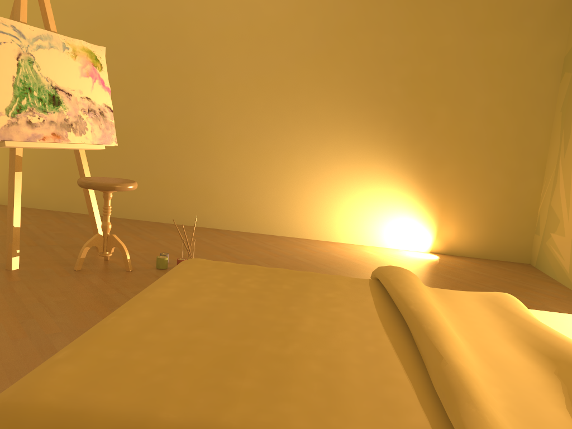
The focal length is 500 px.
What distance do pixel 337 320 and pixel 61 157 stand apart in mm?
4274

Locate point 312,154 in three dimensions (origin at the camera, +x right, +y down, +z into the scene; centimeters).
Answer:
(24, -55, 454)

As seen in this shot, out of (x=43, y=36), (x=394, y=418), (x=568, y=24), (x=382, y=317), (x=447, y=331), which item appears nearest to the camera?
(x=394, y=418)

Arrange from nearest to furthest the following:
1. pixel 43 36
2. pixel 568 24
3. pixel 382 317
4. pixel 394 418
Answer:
pixel 394 418
pixel 382 317
pixel 43 36
pixel 568 24

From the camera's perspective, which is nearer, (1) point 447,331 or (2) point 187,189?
(1) point 447,331

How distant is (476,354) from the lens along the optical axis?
1.18 m

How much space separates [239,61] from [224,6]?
0.50m

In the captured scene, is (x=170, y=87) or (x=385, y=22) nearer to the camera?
(x=385, y=22)

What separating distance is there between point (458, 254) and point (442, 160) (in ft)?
2.85

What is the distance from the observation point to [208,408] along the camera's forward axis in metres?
0.84

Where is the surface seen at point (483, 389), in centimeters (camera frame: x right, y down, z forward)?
(37, 33, 92)

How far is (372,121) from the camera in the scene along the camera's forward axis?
4.44 meters

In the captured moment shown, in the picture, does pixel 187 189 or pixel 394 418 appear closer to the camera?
pixel 394 418

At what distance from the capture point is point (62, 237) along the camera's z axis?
3.80 metres

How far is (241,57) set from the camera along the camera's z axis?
177 inches

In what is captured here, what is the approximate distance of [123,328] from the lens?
1141mm

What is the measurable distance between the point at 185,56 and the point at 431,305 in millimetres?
3865

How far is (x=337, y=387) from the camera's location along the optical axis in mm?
955

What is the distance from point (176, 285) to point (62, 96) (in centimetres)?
228

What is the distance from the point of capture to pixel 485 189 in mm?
4413

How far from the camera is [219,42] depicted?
14.8ft

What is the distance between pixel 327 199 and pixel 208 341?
3.54 m

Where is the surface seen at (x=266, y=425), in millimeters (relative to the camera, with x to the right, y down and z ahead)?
(-32, 343, 805)
